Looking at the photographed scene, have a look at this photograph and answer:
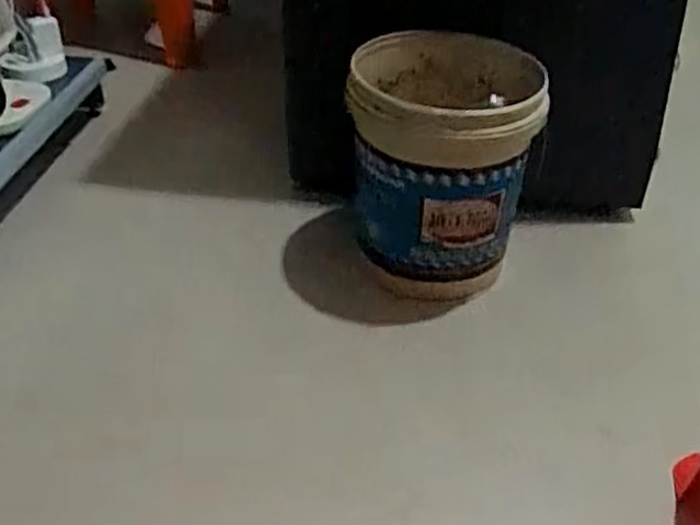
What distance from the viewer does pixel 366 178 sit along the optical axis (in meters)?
1.03

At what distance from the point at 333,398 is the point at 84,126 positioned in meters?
0.69

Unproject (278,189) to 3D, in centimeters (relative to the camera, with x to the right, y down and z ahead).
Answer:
(-12.2, -12.7, 131.6)

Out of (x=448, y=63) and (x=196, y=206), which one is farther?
(x=196, y=206)

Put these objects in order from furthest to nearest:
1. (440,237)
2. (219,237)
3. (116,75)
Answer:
(116,75) > (219,237) > (440,237)

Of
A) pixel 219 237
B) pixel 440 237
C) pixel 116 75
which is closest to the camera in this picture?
pixel 440 237

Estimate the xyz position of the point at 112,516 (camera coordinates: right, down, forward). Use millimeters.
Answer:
(-320, 344, 1050)

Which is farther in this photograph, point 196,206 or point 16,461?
point 196,206

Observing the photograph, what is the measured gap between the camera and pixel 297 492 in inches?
41.23

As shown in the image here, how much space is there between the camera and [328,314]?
114.6 cm

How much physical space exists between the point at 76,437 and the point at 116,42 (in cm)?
124.7

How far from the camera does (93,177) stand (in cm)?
132.2

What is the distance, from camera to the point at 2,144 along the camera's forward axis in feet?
3.82

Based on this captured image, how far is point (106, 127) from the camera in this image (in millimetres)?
1343

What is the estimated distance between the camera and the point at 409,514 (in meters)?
1.04

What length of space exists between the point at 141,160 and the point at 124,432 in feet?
1.56

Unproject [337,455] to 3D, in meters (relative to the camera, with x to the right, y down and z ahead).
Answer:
(-0.016, 0.271, 1.063)

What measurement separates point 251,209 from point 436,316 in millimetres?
393

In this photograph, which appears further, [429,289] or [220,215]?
[220,215]

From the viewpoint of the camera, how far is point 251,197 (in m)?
1.32

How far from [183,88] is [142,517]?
710 millimetres

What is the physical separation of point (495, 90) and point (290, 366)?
0.51 meters

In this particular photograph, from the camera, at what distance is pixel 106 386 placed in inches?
44.68
